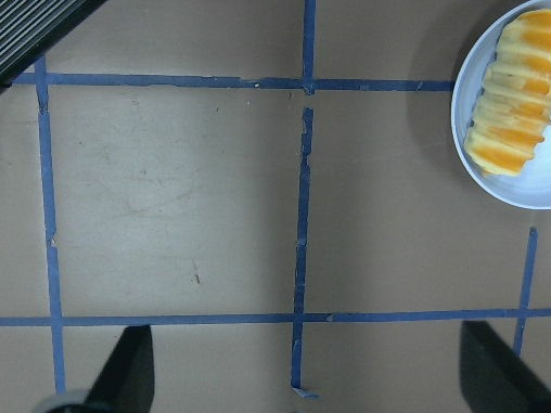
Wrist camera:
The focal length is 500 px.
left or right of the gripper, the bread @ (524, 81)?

right

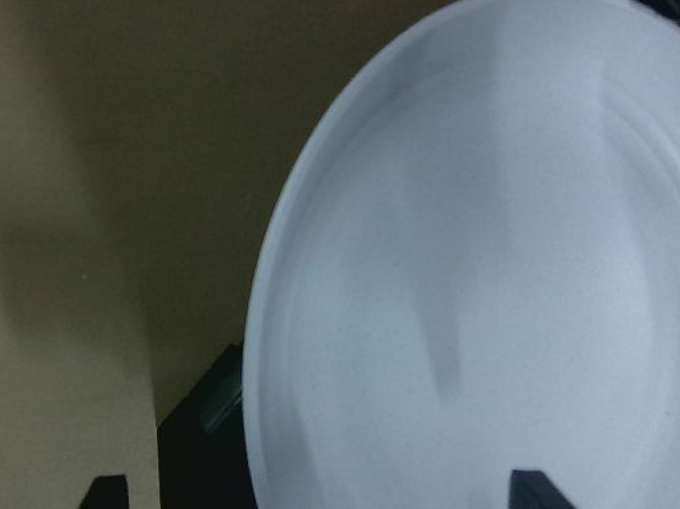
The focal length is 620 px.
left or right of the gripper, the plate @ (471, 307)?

right

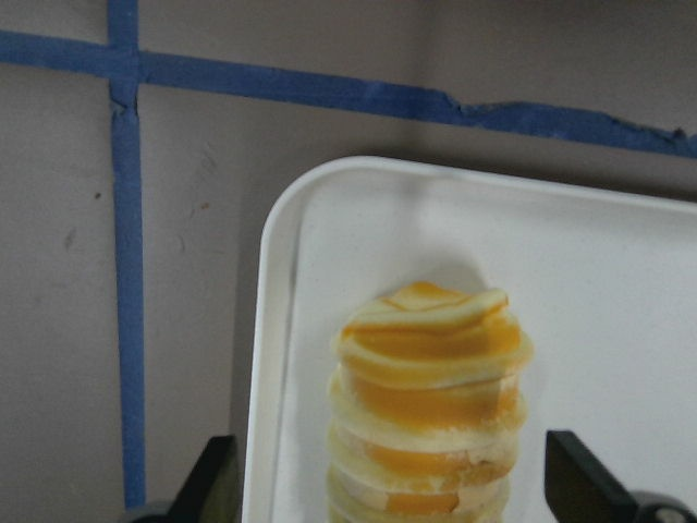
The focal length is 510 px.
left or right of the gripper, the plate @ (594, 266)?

right

